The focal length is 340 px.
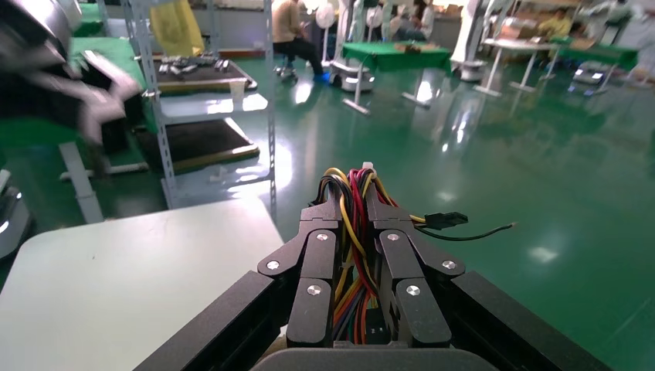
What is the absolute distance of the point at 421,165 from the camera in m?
2.900

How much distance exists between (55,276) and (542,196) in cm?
294.7

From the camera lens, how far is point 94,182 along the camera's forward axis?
2.220 metres

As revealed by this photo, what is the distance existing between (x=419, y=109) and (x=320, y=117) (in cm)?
139.6

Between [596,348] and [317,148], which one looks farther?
[317,148]

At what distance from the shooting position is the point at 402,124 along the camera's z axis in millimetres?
3719

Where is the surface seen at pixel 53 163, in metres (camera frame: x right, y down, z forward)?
(-1.984, -0.185, 2.394)

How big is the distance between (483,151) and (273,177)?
2.400m

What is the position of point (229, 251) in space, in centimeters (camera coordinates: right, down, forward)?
(-25.7, 15.8, 85.6)

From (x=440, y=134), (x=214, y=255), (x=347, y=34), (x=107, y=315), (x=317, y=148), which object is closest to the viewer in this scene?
(x=107, y=315)

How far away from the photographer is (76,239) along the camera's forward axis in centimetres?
84.2

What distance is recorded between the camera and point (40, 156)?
2.468 meters

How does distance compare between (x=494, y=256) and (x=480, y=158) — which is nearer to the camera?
(x=494, y=256)

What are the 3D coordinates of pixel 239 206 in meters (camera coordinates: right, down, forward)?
(-0.276, 0.053, 1.023)

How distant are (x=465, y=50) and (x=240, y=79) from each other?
526.0 cm

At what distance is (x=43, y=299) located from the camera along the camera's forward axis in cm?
68.8

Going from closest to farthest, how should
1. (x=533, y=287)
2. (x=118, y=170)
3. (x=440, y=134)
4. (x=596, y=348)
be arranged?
(x=596, y=348) < (x=533, y=287) < (x=118, y=170) < (x=440, y=134)

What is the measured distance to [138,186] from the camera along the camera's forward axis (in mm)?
2228

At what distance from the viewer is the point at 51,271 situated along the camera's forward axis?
0.748 meters

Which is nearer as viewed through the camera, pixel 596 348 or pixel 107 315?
pixel 107 315

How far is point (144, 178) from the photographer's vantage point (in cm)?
230.9

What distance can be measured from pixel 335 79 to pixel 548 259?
382.0cm

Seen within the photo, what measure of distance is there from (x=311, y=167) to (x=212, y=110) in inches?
50.00
